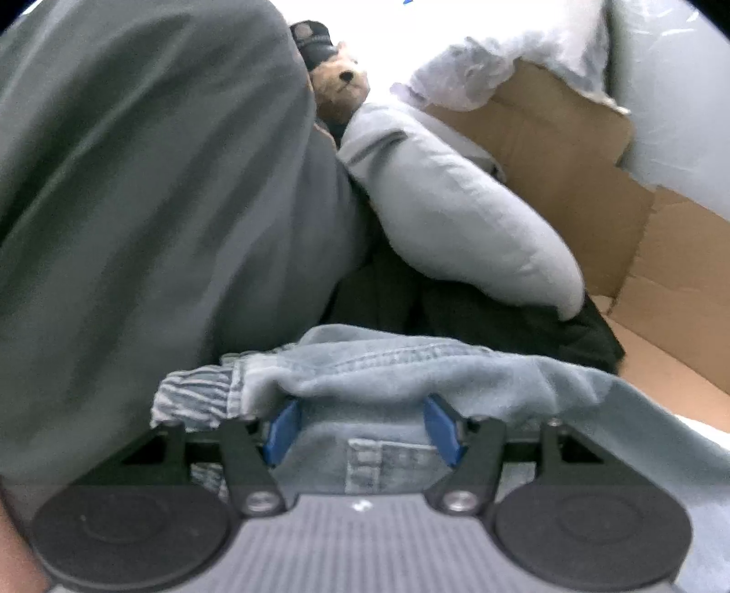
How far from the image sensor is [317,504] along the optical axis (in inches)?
2.33

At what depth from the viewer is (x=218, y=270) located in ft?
0.58

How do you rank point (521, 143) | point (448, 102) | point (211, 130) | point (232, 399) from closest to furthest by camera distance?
point (232, 399), point (211, 130), point (448, 102), point (521, 143)

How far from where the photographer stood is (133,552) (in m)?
0.04

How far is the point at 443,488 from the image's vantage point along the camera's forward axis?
6.4cm

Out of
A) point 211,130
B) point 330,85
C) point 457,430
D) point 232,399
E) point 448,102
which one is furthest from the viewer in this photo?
point 448,102

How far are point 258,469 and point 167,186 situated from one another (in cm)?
15.6

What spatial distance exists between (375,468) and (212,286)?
128mm

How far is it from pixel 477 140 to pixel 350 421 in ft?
1.43

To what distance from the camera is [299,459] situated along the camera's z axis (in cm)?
13.5

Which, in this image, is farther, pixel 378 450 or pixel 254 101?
pixel 254 101

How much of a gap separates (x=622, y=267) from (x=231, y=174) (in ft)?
1.54

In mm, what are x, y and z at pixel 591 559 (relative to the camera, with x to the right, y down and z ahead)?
(38, 41, 36)

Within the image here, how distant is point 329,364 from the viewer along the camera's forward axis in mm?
148

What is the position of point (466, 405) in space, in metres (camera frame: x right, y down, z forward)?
(0.045, 0.040, 0.142)

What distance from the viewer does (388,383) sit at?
0.14 meters

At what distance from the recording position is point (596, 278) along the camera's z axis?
1.323 ft

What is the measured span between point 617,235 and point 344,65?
1.278 ft

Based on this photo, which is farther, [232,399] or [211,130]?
[211,130]

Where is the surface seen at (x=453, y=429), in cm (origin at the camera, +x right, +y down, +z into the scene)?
(2.9, 3.8, 10.5)

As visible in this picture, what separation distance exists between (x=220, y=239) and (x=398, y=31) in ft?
1.19

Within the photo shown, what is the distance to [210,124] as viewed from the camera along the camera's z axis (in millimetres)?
158

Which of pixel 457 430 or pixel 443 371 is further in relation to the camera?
pixel 443 371
